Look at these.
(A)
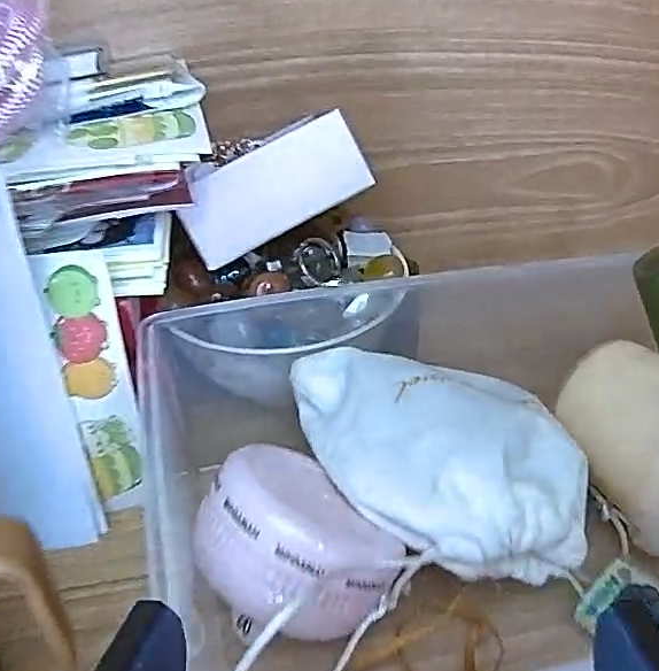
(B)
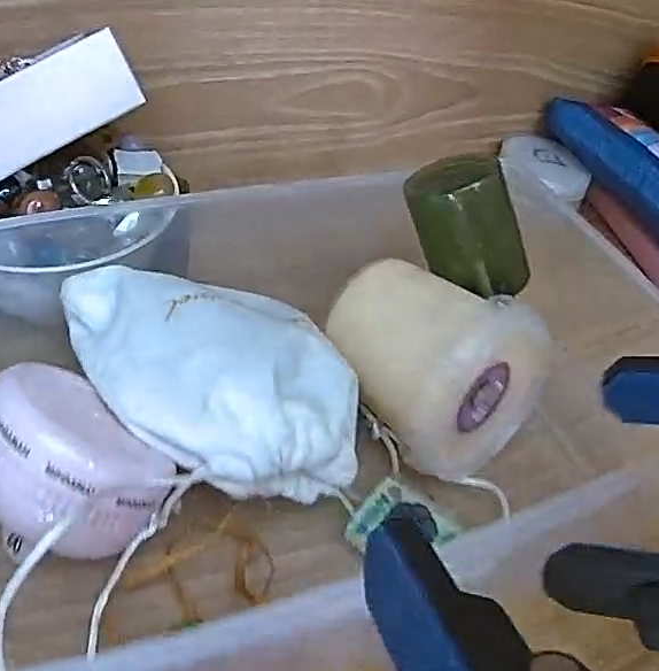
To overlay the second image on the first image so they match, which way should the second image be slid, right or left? Right
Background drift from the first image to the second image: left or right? Left
